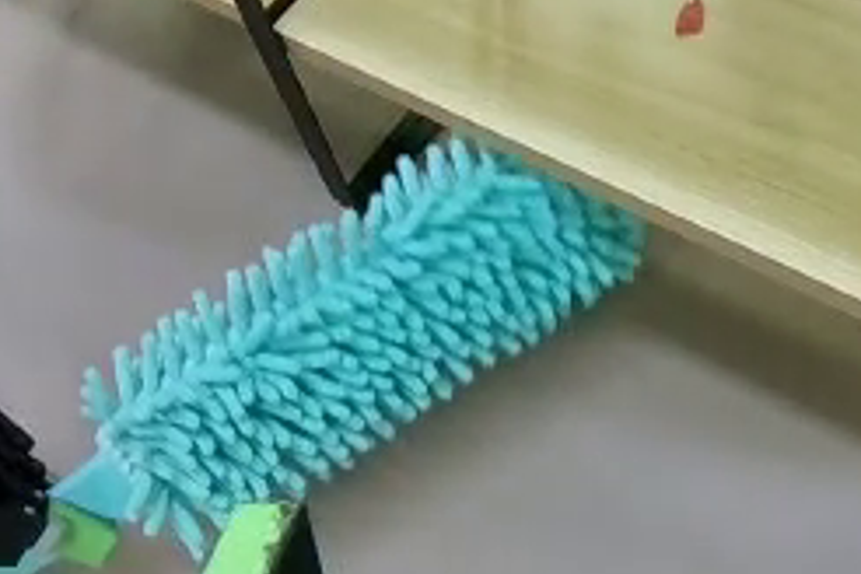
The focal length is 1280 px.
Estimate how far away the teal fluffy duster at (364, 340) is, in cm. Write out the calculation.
Real size ≈ 9.2 cm
Opposite edges: (297, 238), (415, 416)
Size in the image = √((415 − 297)² + (416 − 238)²) = 214 px
Distance from the camera = focal length × real size ÷ size in the image = 1280 × 9.2 ÷ 214 = 55.0 cm
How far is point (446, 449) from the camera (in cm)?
58.3
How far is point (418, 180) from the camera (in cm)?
54.9
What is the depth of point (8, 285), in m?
0.65
